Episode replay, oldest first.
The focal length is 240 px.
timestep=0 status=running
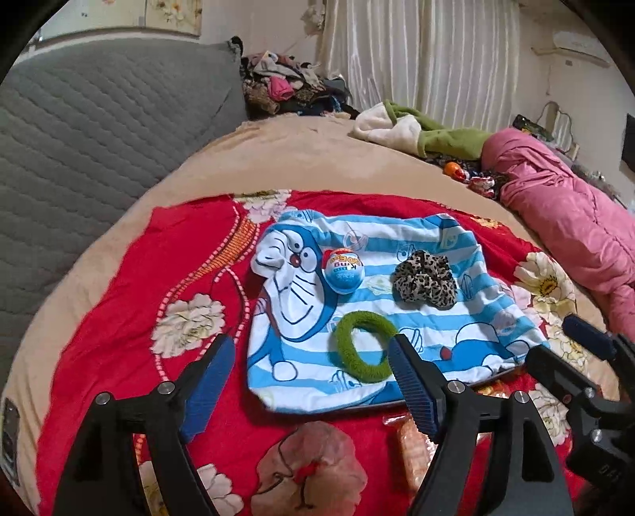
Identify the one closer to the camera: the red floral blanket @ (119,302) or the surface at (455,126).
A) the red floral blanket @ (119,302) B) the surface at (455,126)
A) the red floral blanket @ (119,302)
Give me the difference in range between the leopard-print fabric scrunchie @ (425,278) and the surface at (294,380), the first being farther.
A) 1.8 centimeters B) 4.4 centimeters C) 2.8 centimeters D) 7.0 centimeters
D) 7.0 centimeters
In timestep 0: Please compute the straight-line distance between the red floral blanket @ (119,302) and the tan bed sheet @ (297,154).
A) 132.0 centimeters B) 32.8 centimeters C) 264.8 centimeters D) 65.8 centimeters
D) 65.8 centimeters
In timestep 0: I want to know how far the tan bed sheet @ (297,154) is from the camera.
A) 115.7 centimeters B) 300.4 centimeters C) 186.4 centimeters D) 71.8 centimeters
D) 71.8 centimeters
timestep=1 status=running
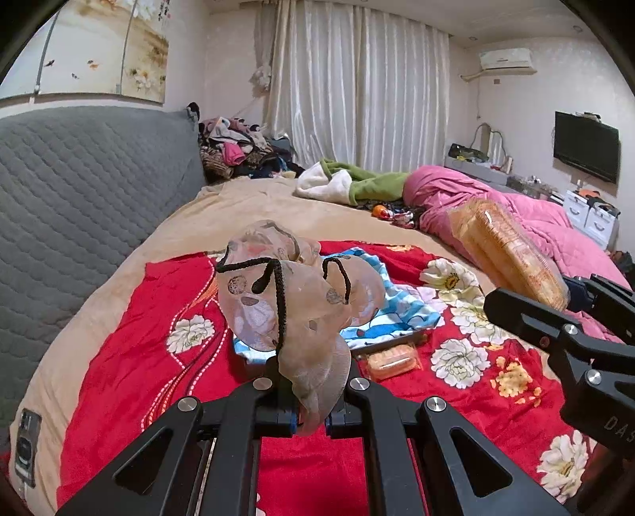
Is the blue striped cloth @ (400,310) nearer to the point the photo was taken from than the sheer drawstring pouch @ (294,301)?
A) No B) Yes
A) No
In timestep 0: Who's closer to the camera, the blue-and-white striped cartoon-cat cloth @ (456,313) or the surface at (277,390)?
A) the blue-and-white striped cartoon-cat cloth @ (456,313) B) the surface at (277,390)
B) the surface at (277,390)
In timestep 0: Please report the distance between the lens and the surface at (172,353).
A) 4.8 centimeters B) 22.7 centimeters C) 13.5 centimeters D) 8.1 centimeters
B) 22.7 centimeters
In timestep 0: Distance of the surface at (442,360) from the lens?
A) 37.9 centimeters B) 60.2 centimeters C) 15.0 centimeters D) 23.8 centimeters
D) 23.8 centimeters
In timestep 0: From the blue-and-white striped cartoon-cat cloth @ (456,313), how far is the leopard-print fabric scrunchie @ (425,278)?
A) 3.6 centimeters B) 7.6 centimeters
B) 7.6 centimeters
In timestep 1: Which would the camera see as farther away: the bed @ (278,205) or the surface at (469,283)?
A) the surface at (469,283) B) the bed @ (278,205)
B) the bed @ (278,205)
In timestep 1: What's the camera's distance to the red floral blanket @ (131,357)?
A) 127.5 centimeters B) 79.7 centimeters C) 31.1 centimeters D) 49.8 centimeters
C) 31.1 centimeters
